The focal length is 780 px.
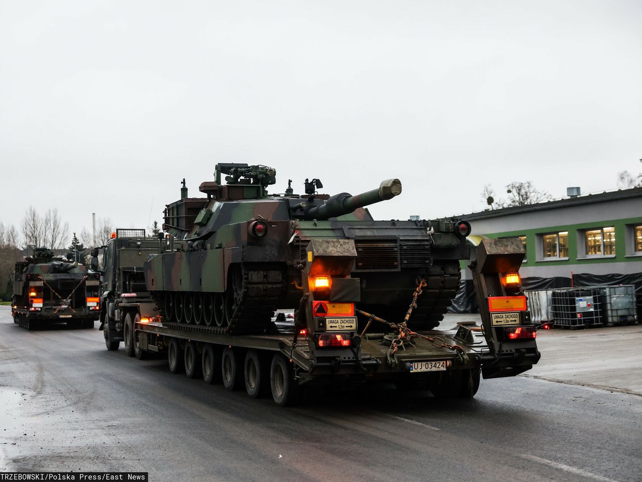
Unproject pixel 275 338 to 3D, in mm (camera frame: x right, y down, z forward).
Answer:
(-632, 1359, 10925)

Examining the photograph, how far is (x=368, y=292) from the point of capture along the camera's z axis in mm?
11694

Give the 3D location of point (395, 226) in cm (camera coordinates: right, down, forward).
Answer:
(113, -21, 1186)

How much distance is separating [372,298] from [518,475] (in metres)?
5.37

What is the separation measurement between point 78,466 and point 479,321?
2144 centimetres

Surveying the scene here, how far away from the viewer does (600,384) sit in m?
12.1

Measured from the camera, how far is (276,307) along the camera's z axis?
466 inches

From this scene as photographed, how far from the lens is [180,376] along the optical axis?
14.9 metres

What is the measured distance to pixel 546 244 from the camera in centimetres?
3217

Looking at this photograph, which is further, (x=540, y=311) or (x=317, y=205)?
(x=540, y=311)

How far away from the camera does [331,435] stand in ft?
28.3

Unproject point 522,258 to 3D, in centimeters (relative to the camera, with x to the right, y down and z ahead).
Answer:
(274, 23, 1065)

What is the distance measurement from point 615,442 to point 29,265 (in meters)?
30.5

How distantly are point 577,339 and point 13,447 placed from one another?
50.7ft

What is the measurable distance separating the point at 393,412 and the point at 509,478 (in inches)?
142

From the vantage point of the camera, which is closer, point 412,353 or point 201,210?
point 412,353

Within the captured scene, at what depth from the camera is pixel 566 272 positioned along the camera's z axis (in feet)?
100

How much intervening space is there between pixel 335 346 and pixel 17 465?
382 cm

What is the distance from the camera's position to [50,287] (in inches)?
1255

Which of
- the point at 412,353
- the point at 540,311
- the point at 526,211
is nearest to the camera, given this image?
the point at 412,353

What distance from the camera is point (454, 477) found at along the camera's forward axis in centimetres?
662

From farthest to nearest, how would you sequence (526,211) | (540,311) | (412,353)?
(526,211)
(540,311)
(412,353)

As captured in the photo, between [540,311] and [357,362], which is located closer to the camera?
[357,362]
